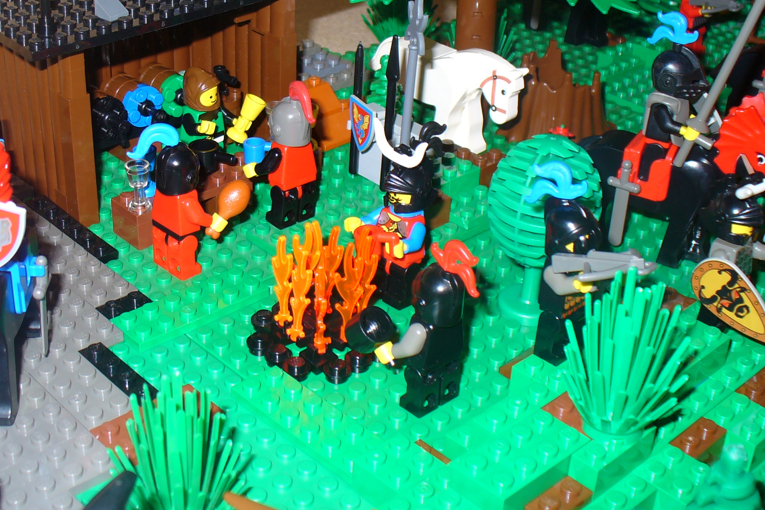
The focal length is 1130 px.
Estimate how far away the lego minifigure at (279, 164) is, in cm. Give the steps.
Edge pixels: (295, 81), (300, 221)
Physical size ≈ 4.7 cm
Apparent size = √((300 − 295)² + (221 − 81)²) = 140 px
Distance from the camera = focal length × physical size / apparent size = 1130 × 4.7 / 140 = 37.9 cm
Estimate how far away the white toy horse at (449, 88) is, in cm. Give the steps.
Edge pixels: (376, 51), (515, 117)
Physical size ≈ 5.5 cm
Apparent size = √((515 − 376)² + (117 − 51)²) = 154 px
Distance from the camera = focal length × physical size / apparent size = 1130 × 5.5 / 154 = 40.4 cm
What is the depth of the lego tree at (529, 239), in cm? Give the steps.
Edge pixels: (579, 145), (501, 314)
Physical size ≈ 5.5 cm
Apparent size = √((579 − 501)² + (314 − 145)²) = 186 px
Distance from the camera = focal length × physical size / apparent size = 1130 × 5.5 / 186 = 33.4 cm
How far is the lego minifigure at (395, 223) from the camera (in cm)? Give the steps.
Edge pixels: (429, 122), (388, 304)
Physical size ≈ 5.5 cm
Apparent size = √((429 − 388)² + (304 − 122)²) = 187 px
Distance from the camera = focal length × physical size / apparent size = 1130 × 5.5 / 187 = 33.2 cm
